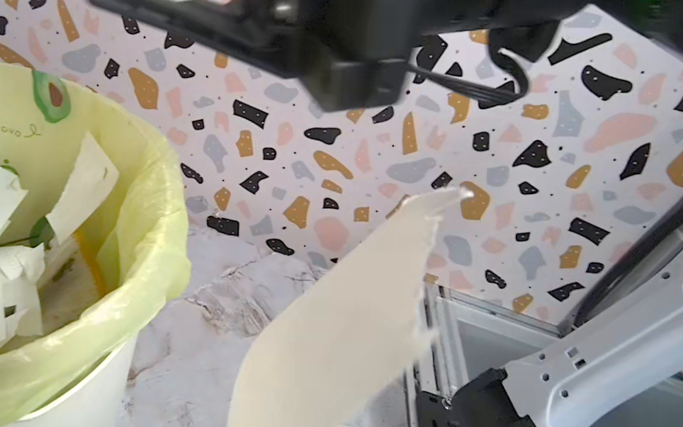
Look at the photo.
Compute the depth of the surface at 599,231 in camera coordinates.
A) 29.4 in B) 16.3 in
A
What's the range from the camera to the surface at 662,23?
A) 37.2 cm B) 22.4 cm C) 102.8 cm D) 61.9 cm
B
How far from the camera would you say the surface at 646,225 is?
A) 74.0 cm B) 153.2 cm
A
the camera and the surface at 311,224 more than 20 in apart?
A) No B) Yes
B
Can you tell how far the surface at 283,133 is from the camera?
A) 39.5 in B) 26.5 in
B
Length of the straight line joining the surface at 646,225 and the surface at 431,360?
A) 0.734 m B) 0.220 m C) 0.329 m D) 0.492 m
C
